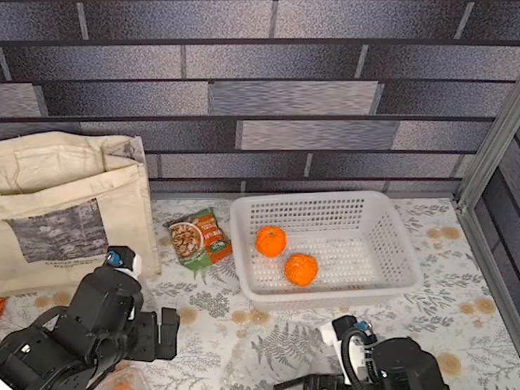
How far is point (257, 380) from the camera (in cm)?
93.6
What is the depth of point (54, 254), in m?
1.00
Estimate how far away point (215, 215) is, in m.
1.20
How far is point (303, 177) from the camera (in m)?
1.24
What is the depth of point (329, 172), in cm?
123.2
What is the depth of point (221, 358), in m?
0.97
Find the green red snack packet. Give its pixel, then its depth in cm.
(199, 242), 113.6 cm
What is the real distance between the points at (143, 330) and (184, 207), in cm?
60.3
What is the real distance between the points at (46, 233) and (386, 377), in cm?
63.2
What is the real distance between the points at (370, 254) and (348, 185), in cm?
22.7
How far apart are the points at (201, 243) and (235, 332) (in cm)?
22.8
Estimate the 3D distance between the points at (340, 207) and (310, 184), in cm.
16.9
